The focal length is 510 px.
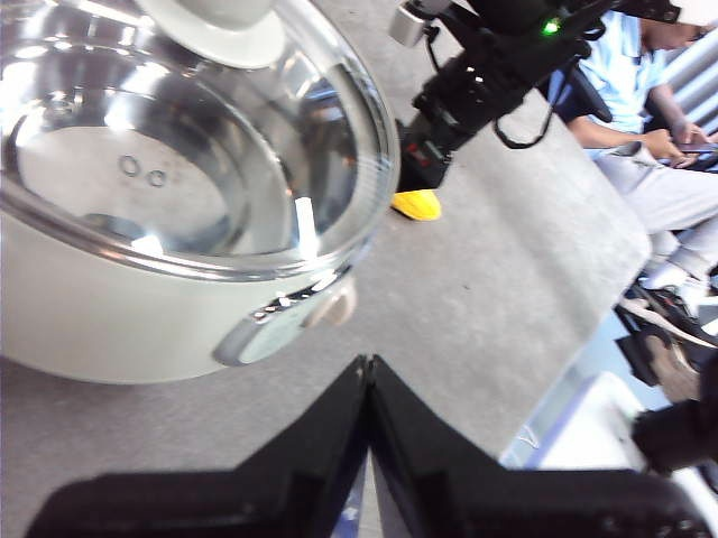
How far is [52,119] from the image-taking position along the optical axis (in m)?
0.298

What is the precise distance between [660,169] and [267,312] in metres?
1.609

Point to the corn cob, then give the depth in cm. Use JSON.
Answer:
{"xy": [415, 204], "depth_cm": 48.7}

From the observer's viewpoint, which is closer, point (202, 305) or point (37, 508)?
point (202, 305)

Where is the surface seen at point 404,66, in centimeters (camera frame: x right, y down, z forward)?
(4.8, -26.3, 66.0)

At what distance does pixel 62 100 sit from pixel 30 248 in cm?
17.2

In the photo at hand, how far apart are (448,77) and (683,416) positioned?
1.279 ft

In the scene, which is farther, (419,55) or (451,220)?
(419,55)

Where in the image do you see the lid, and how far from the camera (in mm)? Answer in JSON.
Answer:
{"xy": [203, 124], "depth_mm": 347}

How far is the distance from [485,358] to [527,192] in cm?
30.1

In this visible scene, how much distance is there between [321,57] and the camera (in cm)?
30.8

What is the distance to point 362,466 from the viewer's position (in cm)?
11.5

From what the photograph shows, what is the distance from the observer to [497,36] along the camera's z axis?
0.356 m

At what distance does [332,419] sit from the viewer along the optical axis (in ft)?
0.310

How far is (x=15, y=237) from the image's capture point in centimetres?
16.9

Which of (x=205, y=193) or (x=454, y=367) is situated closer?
(x=205, y=193)

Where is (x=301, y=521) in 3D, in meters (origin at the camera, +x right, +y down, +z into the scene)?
(-0.008, 0.030, 0.061)

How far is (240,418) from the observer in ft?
1.012

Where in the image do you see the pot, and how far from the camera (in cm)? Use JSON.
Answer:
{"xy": [125, 319], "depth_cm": 20.3}

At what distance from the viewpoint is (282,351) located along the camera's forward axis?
13.68 inches
